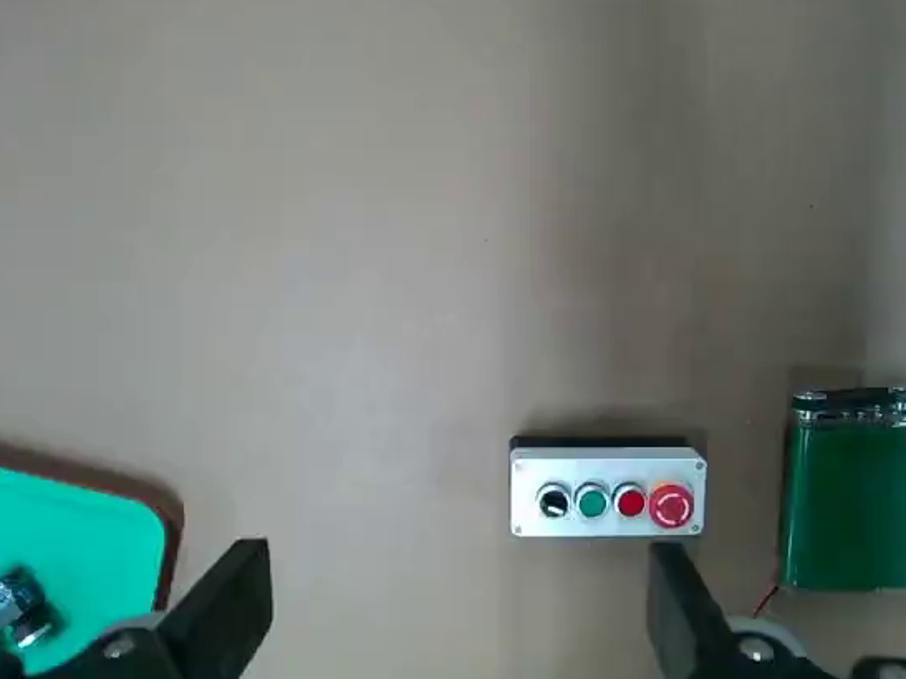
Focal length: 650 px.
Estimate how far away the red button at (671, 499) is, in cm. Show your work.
Physical size: about 3.6 cm
Opposite edges: (671, 484), (671, 527)
Size in pixels = 527 - 484 = 43 px
Depth = focal length * physical size / size in pixels = 650 * 3.6 / 43 = 54.4 cm
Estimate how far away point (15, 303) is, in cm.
59.6
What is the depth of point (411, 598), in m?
0.645
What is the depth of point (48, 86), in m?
0.568
